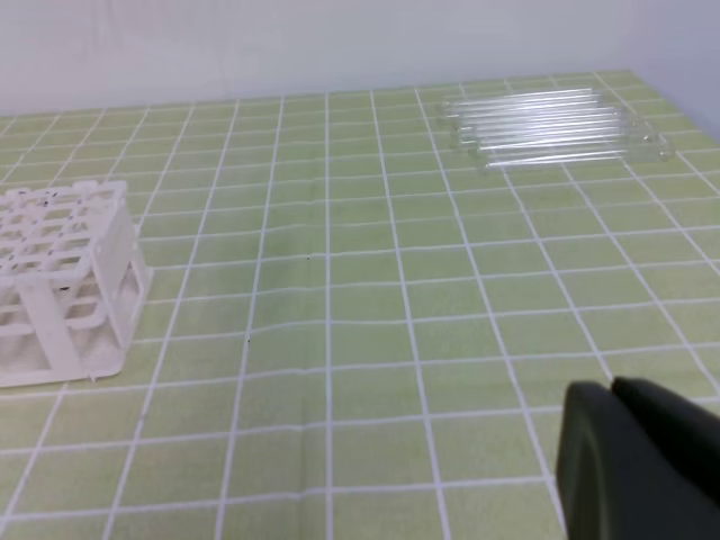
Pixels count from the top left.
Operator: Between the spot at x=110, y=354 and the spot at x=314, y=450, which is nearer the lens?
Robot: spot at x=314, y=450
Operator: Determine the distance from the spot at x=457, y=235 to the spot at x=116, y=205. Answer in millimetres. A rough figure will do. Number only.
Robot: 221
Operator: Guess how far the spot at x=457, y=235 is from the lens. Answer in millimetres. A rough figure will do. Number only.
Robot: 469
